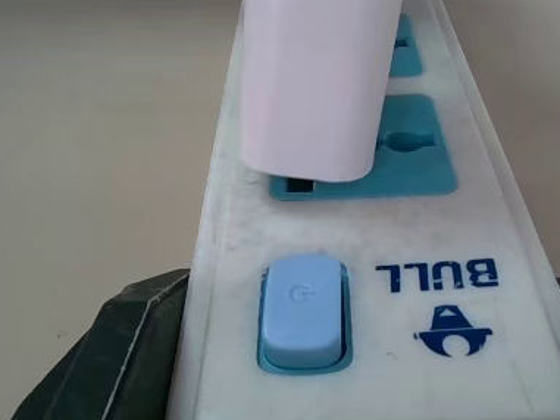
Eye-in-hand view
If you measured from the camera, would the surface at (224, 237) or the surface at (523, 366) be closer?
the surface at (523, 366)
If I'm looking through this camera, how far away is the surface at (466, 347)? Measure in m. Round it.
0.07 m
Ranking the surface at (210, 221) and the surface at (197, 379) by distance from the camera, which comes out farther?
the surface at (210, 221)
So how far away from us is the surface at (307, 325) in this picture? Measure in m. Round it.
0.07 m
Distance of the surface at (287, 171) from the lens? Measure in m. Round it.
0.09 m
